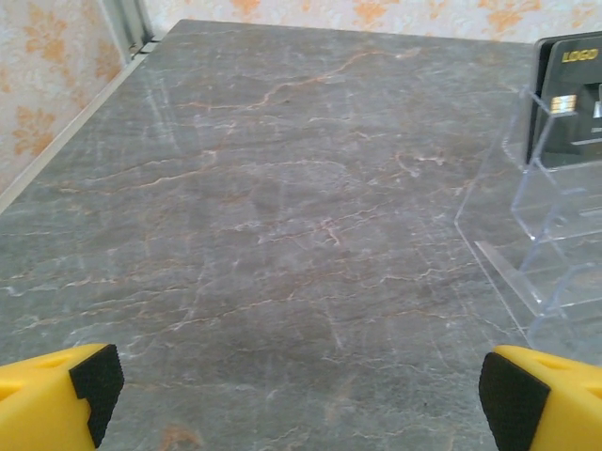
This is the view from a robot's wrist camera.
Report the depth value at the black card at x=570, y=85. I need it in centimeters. The camera is separated from the black card at x=570, y=85 by 16.1 centimeters.
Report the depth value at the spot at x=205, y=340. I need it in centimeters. The camera is separated from the spot at x=205, y=340 by 19.4 centimeters.
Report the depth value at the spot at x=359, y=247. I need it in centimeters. The camera is separated from the spot at x=359, y=247 by 23.1 centimeters.
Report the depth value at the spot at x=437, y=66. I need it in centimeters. The camera is separated from the spot at x=437, y=66 by 37.2 centimeters.
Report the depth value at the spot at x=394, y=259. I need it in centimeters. The camera is separated from the spot at x=394, y=259 by 22.5 centimeters.
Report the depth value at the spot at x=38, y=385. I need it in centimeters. The camera is separated from the spot at x=38, y=385 by 7.0 centimeters.
